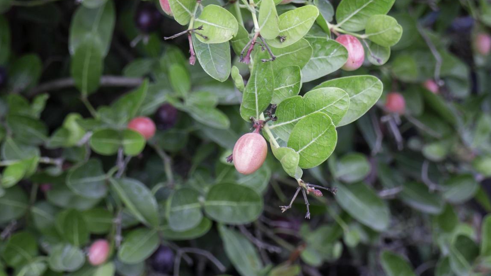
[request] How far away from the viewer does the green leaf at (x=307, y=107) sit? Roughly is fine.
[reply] 346 millimeters
